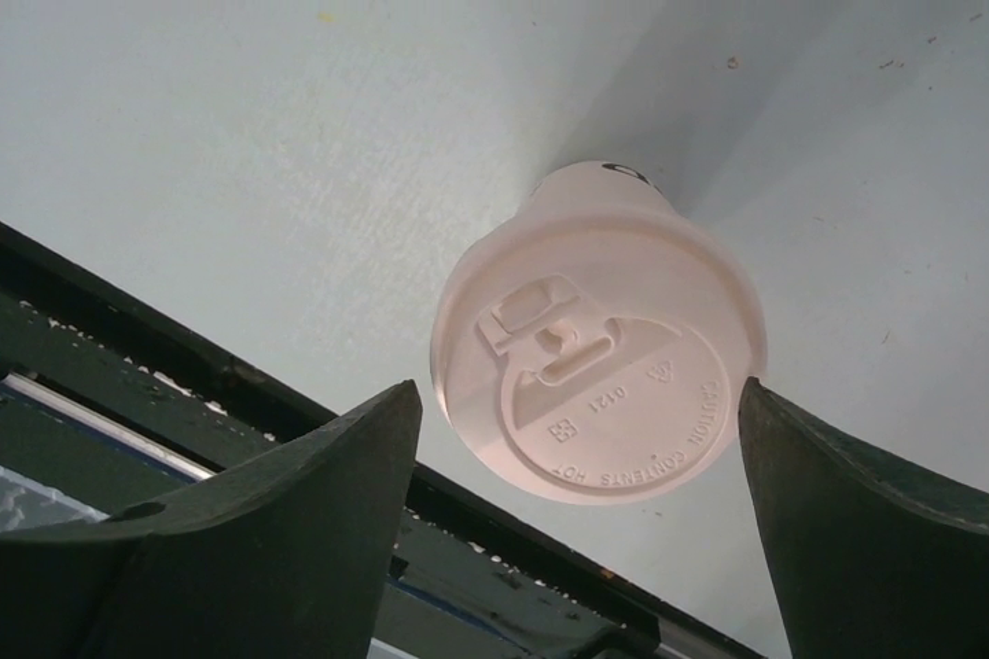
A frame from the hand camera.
Estimate the distance from the camera to the white lid. Use inches.
5.6 in.
Does the width of the white lid exceed 1 in? True or false?
True.
